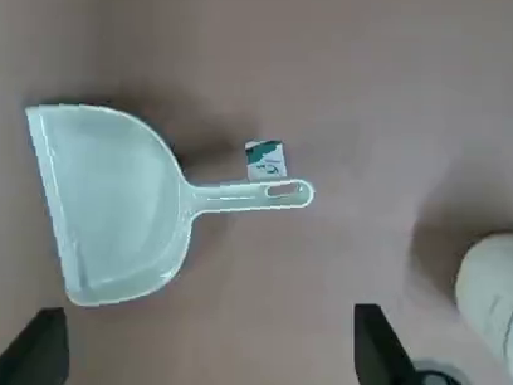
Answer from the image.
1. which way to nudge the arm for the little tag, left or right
right
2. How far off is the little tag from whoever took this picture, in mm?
543
